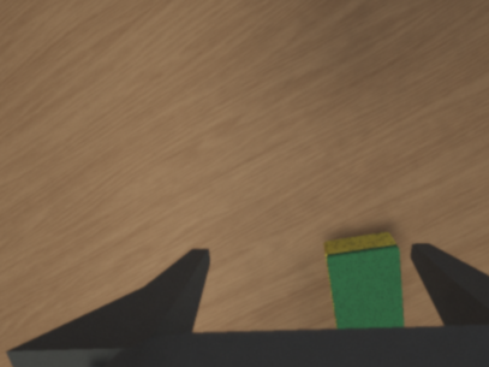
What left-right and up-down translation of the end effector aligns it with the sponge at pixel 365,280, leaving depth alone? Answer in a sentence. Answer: Shift 6.9 cm to the right and 12.3 cm down.
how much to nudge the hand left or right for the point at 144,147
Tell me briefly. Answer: From here, 13.9 cm to the left.
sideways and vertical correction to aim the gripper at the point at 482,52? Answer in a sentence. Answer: Adjust 15.8 cm to the right and 7.8 cm up.
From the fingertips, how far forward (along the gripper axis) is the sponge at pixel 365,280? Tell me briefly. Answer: 14.2 cm.
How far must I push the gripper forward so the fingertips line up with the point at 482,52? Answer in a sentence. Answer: I'd say 18.0 cm.
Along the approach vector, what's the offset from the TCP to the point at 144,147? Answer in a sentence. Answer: The point at 144,147 is 18.4 cm ahead.
